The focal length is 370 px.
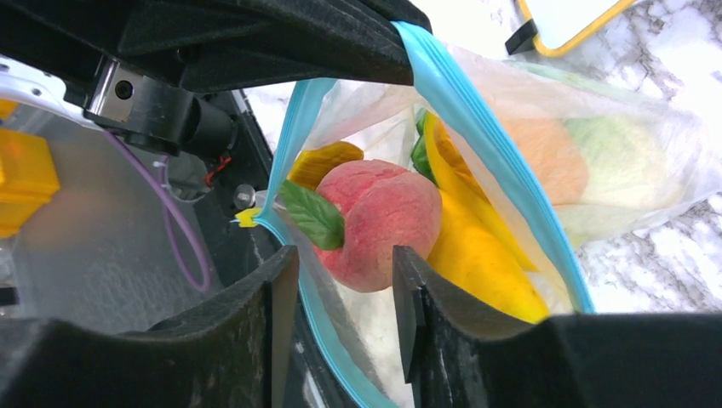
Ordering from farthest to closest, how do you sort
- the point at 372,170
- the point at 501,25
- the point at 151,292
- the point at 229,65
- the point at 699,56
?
the point at 151,292
the point at 501,25
the point at 699,56
the point at 372,170
the point at 229,65

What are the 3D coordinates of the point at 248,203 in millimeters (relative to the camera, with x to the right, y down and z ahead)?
(-132, -3, 421)

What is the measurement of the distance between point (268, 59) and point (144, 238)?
1.534ft

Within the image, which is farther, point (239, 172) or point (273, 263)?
point (239, 172)

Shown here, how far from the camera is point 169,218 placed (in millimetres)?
467

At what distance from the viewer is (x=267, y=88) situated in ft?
1.426

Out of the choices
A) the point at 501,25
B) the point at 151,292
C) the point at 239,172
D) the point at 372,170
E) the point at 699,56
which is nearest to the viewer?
the point at 372,170

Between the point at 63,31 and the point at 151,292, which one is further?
the point at 151,292

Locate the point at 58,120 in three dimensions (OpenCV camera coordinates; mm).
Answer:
(-497, -141, 593)

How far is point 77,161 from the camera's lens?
56.1 cm

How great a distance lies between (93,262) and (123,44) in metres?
0.545

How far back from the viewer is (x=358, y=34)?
0.080 metres

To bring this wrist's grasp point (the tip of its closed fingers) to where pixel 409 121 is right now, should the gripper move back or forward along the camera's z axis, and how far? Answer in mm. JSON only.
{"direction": "forward", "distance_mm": 210}

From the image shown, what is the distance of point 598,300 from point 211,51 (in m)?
0.312

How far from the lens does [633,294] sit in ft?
0.909

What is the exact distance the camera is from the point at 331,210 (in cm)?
17.6

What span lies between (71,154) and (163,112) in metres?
0.367

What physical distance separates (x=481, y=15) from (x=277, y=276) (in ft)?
1.118

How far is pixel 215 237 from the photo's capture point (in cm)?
43.5

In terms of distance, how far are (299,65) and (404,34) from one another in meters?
0.034

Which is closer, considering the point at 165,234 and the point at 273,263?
the point at 273,263

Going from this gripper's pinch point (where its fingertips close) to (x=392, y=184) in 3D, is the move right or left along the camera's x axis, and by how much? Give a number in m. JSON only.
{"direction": "right", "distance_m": 0.020}

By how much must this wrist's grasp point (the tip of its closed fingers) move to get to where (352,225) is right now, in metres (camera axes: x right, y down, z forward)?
(0.002, -0.009, 0.022)

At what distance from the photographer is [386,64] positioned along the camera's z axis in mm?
87

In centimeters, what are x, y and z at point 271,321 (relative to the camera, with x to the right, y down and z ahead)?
(-2.5, 3.2, 10.1)

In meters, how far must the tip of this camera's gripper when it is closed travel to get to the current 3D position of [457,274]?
0.071

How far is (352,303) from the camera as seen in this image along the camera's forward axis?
36.3 centimetres
